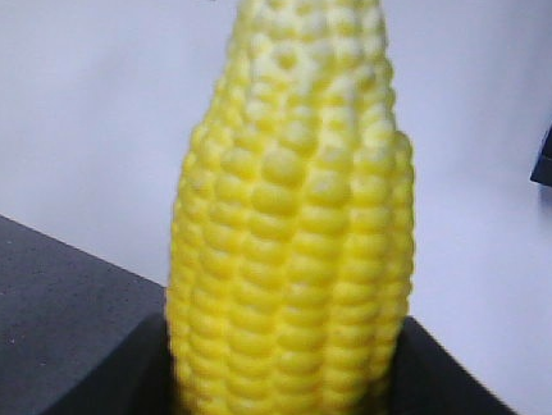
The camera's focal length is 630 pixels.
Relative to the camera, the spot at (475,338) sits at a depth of 61.2 cm.
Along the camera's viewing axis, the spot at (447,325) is 62.0 cm out.
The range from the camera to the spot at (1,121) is 78.0 cm.
